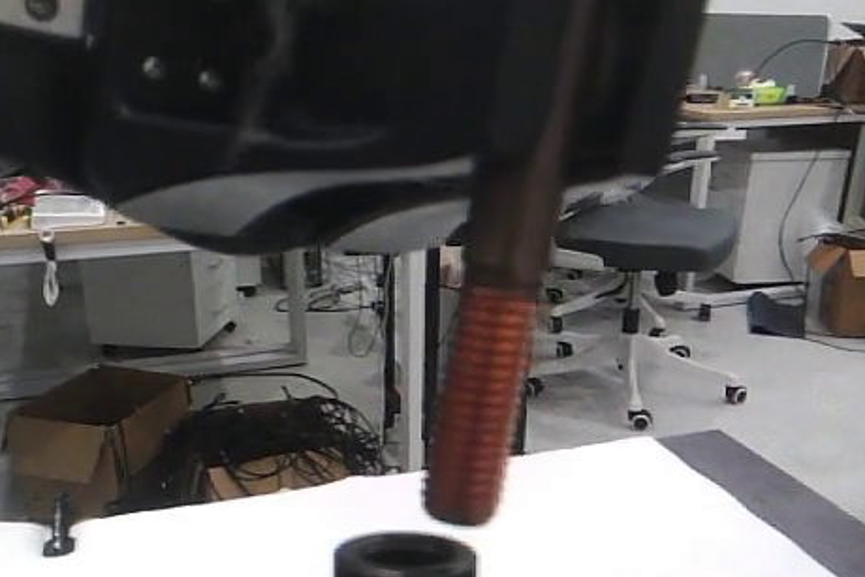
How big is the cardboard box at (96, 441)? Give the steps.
Real size: about 42.8 cm
Opposite edges: (18, 483), (188, 392)
Size in the image = sqrt((188 - 18)^2 + (483 - 392)^2) = 193 px
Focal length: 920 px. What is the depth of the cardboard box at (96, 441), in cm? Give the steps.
Depth = focal length * real size / size in the image = 920 * 42.8 / 193 = 204.0 cm
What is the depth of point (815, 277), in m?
3.330
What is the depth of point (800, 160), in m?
3.430
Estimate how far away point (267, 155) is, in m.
0.123
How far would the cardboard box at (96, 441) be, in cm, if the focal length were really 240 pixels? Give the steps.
Depth = focal length * real size / size in the image = 240 * 42.8 / 193 = 53.2 cm
